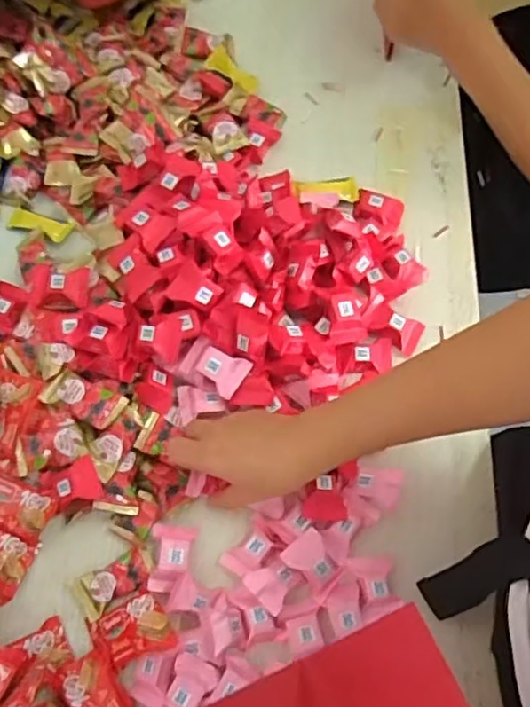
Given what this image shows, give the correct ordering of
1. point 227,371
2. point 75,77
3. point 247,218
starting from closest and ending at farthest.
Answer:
1. point 227,371
2. point 247,218
3. point 75,77

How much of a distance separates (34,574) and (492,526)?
370 mm

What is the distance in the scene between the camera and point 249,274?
54.3 cm

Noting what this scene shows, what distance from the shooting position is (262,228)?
22.19 inches

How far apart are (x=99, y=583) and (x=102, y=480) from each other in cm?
8.0

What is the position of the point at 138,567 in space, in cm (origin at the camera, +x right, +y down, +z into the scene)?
(-10.0, 17.0, 46.8)

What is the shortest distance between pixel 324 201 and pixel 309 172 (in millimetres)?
48

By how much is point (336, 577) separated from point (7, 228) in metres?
0.446

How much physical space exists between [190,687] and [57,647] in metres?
0.107

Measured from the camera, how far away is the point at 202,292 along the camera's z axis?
1.681 feet

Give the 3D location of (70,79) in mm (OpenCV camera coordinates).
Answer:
(-198, -273, 637)

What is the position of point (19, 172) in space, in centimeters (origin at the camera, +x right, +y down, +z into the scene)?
(-24.1, -17.4, 60.4)

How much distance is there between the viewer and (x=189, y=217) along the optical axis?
54.1cm

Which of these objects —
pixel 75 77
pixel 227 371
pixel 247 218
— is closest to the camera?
pixel 227 371

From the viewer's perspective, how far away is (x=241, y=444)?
1.429 ft

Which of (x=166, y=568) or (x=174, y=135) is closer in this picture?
(x=166, y=568)

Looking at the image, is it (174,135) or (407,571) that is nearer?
(407,571)

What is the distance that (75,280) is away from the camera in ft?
1.786

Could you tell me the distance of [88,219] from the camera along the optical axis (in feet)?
1.969

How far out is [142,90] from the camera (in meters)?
0.629

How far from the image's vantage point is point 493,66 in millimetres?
618

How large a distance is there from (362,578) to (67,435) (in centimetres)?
26.1

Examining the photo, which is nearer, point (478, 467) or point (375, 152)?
point (478, 467)
